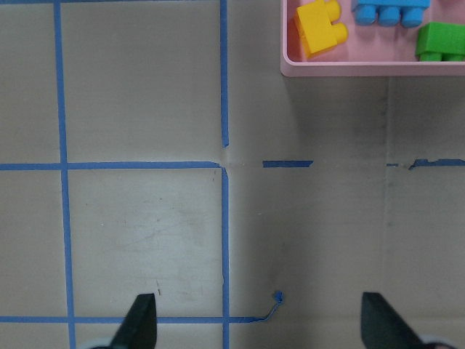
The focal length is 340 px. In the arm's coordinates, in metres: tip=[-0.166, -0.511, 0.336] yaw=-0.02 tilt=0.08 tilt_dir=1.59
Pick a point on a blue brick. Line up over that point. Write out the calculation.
Blue brick: at (391, 11)
Going straight down, the gripper lands at: (245, 205)
Error right in the picture ≈ 0.199 m
Error up in the picture ≈ 0.261 m
Picture right, in the arm's axes = (cos(yaw), sin(yaw)) = (cos(-0.02), sin(-0.02)) = (1.000, -0.020)
Picture up, in the arm's axes = (-sin(yaw), cos(yaw)) = (0.020, 1.000)
Move = error right × picture right + error up × picture up = 0.199 × (1.000, -0.020) + 0.261 × (0.020, 1.000) = (0.204, 0.257) m
Target = tip + move = (-0.166, -0.511) + (0.204, 0.257) = (0.038, -0.254) m
Distance to move = √(0.204² + 0.257²) = 0.328 m
Lined up before the move (within 0.02 m)? 0.328 ≥ 0.02, so no
